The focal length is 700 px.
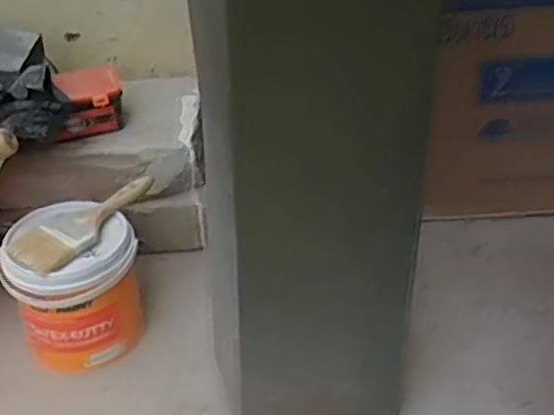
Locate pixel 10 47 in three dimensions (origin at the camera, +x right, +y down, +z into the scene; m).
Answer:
(-0.361, -0.217, 0.946)

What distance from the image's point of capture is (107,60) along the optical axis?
113.8cm

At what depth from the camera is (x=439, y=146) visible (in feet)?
3.684

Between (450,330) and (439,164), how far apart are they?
0.294m

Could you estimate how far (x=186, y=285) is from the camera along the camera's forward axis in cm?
103.1

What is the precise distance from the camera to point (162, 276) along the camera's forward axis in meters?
1.041

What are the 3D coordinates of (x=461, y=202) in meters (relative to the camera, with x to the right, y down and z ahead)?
(0.301, -0.009, 1.145)

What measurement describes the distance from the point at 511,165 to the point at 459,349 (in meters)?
0.346

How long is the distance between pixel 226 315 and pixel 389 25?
0.423 metres

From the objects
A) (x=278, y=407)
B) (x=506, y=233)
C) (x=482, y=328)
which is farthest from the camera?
(x=506, y=233)

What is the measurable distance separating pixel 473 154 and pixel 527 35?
197 mm

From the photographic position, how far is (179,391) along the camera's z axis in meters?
0.883

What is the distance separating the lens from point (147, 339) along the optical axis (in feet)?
3.106

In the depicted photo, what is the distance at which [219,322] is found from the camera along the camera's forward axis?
2.826ft

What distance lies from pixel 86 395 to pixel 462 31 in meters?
0.718

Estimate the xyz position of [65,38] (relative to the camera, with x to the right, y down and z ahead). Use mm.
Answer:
(-338, -270, 1117)

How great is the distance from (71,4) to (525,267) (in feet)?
2.661

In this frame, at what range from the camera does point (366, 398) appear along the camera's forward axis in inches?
32.46

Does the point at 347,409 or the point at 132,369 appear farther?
the point at 132,369

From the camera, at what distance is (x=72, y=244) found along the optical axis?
84.0 cm

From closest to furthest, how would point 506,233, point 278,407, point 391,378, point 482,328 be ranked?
point 278,407 → point 391,378 → point 482,328 → point 506,233

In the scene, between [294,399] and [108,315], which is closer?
[294,399]

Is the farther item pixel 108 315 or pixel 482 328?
pixel 482 328
